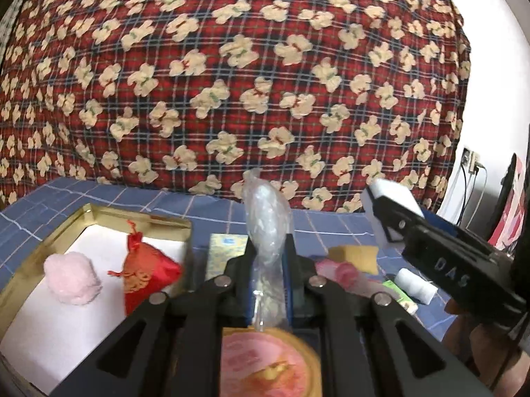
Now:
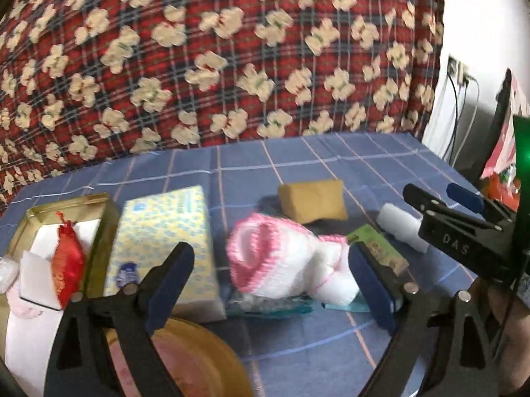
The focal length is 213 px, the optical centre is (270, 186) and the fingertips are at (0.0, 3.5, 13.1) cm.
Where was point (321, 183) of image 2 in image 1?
[363, 247]
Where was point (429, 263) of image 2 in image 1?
[430, 312]
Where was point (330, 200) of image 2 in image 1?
[369, 260]
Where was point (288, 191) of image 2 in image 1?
[342, 250]
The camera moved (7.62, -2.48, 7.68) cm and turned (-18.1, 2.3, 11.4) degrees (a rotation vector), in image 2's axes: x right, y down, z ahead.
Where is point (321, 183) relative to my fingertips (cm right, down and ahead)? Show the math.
In image 1: (363, 247)
Lens distortion: too large to triangulate
Depth ≈ 20.4 cm
Right of the camera = (x - centre x) × depth / focal length = (321 - 270) × 20.4 / 213 = 4.9 cm
Down from the camera = (y - centre y) × depth / focal length = (183 - 186) × 20.4 / 213 = -0.3 cm
Offset = (right, down, depth) - fingertips = (4.9, -0.3, 20.4) - (0.0, 3.5, 13.1) = (4.9, -3.8, 7.3) cm
Between the fingers? no
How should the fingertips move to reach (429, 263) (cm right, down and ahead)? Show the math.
In image 1: (430, 312)
Lens distortion: too large to triangulate
Depth ≈ 19.0 cm
Right of the camera ≈ 19.0 cm
Down from the camera ≈ 9.2 cm
Offset = (right, down, depth) - fingertips = (19.0, 9.2, 19.0) - (0.0, 3.5, 13.1) = (19.0, 5.7, 5.9) cm
Between the fingers? no
